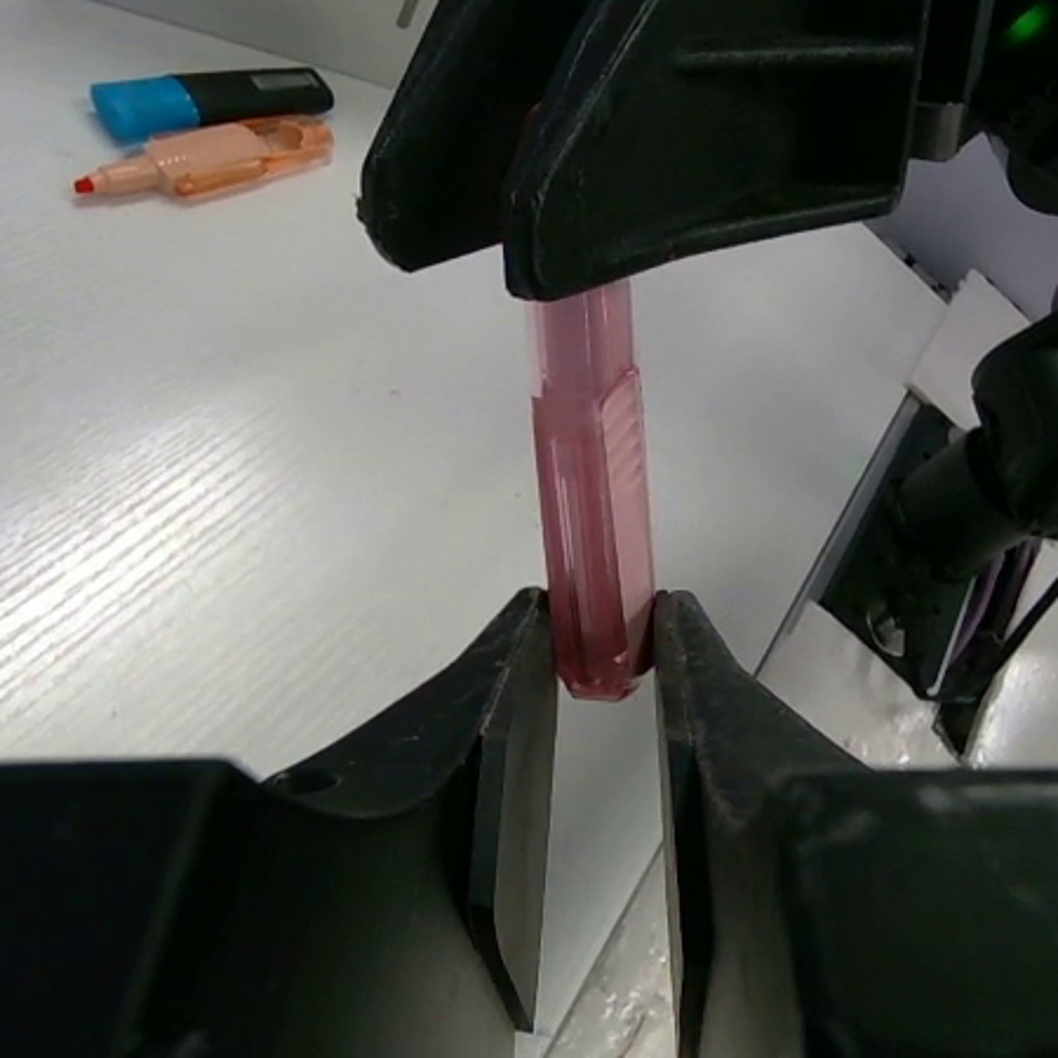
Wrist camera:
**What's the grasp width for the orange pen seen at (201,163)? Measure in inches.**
1.1 inches.

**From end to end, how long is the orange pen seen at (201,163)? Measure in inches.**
4.5 inches.

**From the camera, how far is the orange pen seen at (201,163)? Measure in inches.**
14.6 inches.

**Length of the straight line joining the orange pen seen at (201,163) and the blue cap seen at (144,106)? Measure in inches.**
1.2 inches.

